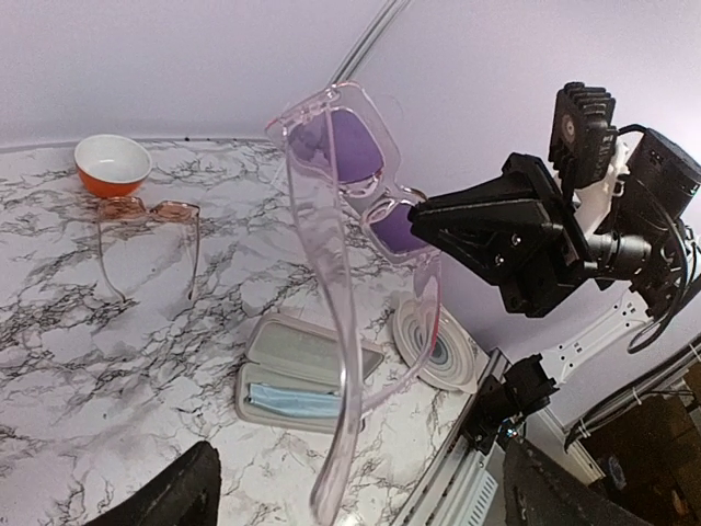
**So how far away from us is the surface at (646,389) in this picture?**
60 centimeters.

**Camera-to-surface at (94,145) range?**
42 centimeters.

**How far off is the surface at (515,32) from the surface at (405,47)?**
26 centimeters.

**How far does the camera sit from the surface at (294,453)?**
37 centimeters.

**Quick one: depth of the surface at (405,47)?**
76 centimeters.

